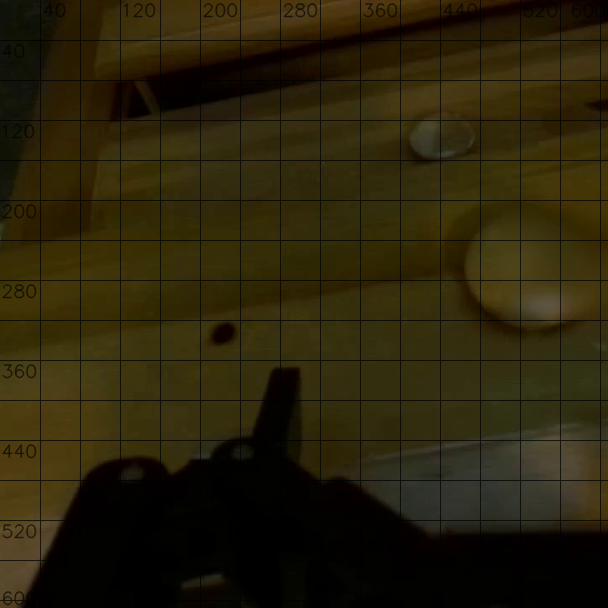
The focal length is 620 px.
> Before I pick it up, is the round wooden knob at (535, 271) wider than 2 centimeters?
yes
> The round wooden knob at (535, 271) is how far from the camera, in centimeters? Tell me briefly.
19.6 centimeters or so.
